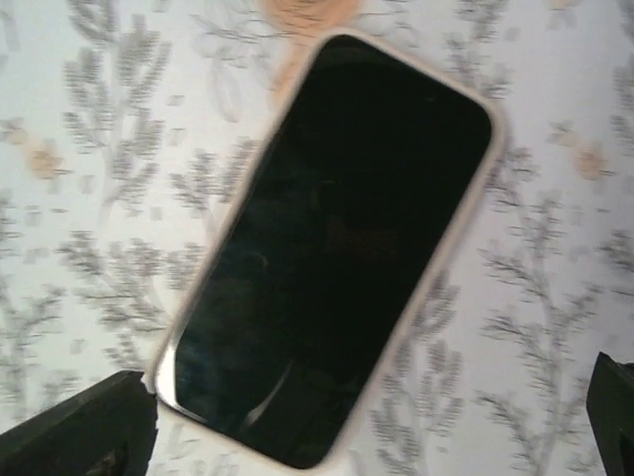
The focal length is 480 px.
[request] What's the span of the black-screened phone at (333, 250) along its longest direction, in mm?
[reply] 158 millimeters
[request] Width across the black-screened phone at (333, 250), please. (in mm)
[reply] 79 millimeters
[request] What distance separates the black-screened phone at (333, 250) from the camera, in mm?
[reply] 177 millimeters
